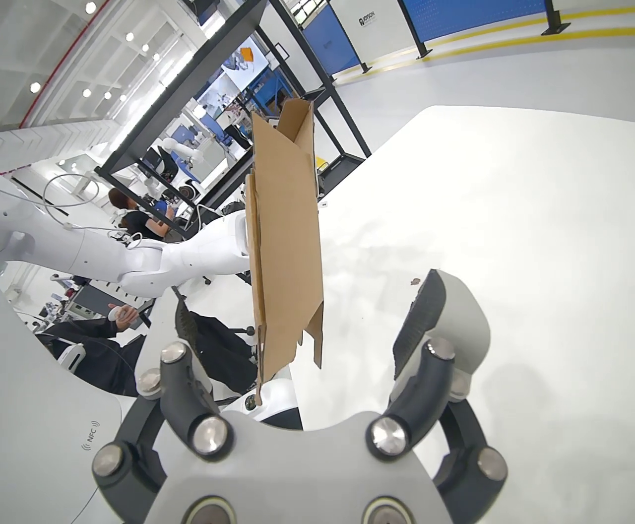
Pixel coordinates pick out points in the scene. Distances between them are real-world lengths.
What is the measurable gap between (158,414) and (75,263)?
490mm

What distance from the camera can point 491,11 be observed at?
154.0 centimetres

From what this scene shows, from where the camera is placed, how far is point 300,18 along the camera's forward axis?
11.722 ft

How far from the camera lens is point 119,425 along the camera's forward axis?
32.3 cm

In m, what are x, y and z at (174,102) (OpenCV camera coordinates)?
(-0.463, -0.533, 0.791)

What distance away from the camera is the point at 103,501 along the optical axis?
26.4cm

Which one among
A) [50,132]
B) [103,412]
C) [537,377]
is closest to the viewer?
[537,377]

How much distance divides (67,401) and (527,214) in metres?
0.64

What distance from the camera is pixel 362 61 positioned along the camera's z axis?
10.403ft

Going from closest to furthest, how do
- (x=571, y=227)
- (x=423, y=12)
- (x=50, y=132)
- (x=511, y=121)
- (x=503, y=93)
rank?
(x=571, y=227) < (x=511, y=121) < (x=503, y=93) < (x=423, y=12) < (x=50, y=132)

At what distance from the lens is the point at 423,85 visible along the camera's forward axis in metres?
2.01

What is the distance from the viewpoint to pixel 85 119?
13.076 feet

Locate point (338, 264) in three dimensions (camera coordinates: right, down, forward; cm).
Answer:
(5.2, 1.3, 47.0)

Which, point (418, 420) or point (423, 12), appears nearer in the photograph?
point (418, 420)

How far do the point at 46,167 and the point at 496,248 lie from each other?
5.75m

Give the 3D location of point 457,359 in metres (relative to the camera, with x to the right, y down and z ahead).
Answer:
(0.048, 0.033, 0.078)

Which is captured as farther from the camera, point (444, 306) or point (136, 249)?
point (136, 249)

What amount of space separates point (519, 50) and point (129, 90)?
5.65 metres

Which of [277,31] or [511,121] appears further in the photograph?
[277,31]

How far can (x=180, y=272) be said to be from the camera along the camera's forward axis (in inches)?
18.26

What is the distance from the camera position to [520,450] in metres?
0.18

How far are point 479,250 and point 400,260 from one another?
110mm

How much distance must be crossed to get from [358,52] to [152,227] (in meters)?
3.41
